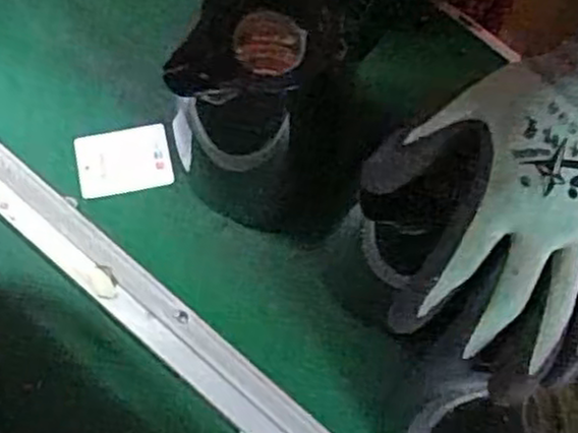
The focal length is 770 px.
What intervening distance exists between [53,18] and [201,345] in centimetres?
29.0

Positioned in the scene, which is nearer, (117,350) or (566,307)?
(566,307)

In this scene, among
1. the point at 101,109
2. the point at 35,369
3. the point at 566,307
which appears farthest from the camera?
the point at 101,109

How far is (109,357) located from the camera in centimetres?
54.7

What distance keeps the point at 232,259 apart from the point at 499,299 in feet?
0.858

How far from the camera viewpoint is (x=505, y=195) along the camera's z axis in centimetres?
35.9

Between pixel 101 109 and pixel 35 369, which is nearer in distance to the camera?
pixel 35 369

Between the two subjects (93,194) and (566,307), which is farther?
(93,194)

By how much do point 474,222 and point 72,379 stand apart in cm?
31.6

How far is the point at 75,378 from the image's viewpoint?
537 millimetres

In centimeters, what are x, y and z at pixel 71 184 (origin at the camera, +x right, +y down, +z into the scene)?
(-16.4, -2.4, 57.7)

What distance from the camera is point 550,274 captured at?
0.362 meters

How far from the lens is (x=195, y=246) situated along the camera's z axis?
582 millimetres

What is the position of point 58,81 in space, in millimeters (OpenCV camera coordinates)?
(-182, -106, 604)

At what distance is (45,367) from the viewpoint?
0.533 meters

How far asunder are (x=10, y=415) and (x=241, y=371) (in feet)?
0.521

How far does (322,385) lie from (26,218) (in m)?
0.251

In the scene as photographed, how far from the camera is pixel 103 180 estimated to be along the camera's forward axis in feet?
1.899

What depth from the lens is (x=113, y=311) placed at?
559 millimetres

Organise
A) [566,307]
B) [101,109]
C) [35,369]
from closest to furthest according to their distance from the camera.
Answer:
[566,307], [35,369], [101,109]

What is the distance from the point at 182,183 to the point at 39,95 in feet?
0.441

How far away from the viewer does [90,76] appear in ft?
1.996

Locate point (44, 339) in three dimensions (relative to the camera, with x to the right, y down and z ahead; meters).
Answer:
(-0.173, 0.087, 0.540)
